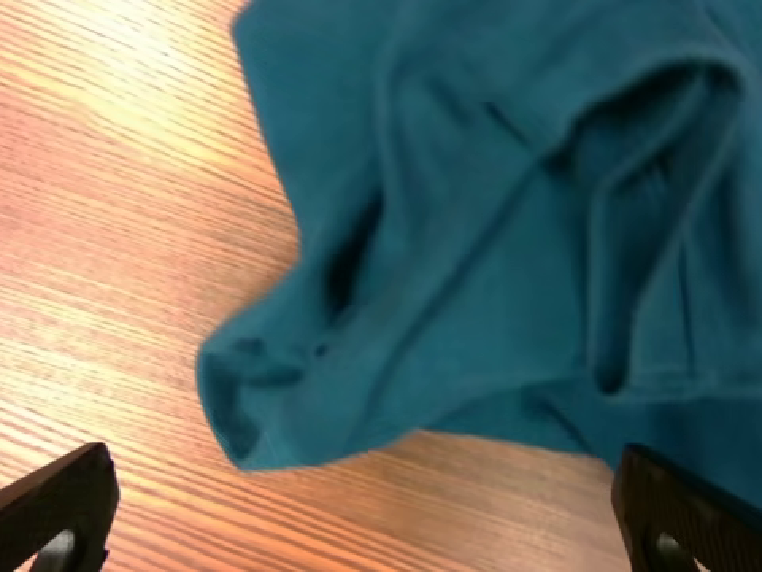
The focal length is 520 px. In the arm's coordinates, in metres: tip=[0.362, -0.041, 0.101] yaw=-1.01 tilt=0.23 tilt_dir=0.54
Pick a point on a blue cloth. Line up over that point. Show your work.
Blue cloth: pixel (578, 169)
Where the gripper would land: (365, 313)
Gap right in the picture ≈ 0.080 m
Gap up in the picture ≈ 0.055 m
Picture right, in the arm's axes = (cos(yaw), sin(yaw)) = (cos(-1.01), sin(-1.01)) = (0.532, -0.847)
Picture up, in the arm's axes = (-sin(yaw), cos(yaw)) = (0.847, 0.532)
Move = gap right × picture right + gap up × picture up = 0.080 × (0.532, -0.847) + 0.055 × (0.847, 0.532) = (0.089, -0.038) m
Target = tip + move = (0.362, -0.041) + (0.089, -0.038) = (0.451, -0.079) m
Distance to move = √(0.089² + (-0.038)²) = 0.097 m
Lined up already (within 0.02 m)? 0.097 ≥ 0.02, so no
